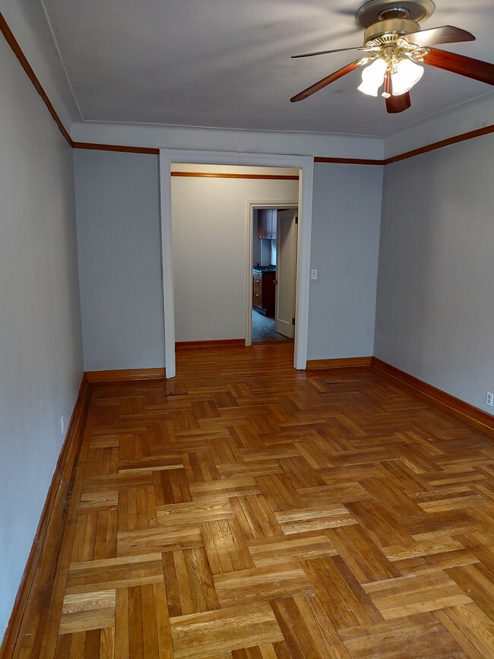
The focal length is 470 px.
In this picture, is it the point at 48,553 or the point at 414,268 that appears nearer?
the point at 48,553

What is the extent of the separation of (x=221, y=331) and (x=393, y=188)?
2839 mm

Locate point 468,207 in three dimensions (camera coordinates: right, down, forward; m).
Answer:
(1.77, -0.97, 3.73)

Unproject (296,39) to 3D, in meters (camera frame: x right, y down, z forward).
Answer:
(0.26, -1.53, 2.46)

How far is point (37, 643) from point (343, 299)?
419 centimetres

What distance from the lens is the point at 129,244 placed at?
14.8 feet

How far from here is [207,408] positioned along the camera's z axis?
4.01 meters

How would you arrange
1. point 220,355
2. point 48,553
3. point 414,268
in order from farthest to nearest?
point 220,355
point 414,268
point 48,553

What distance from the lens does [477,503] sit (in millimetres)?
2592

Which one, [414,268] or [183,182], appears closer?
[414,268]

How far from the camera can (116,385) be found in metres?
4.58

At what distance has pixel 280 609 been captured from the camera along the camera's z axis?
184 cm

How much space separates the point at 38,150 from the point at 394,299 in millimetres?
3602

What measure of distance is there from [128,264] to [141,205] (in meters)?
0.58

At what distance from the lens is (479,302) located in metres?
3.62

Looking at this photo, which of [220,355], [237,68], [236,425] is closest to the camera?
[237,68]

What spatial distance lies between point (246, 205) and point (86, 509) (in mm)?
4558

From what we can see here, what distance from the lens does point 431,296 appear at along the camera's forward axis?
422 centimetres

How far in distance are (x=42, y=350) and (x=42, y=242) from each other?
0.61 metres

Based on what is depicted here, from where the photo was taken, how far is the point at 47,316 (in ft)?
8.50

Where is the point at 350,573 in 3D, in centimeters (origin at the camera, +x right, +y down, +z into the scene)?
(45, 107, 204)

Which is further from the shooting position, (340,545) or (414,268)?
(414,268)

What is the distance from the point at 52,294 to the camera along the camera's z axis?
2818mm
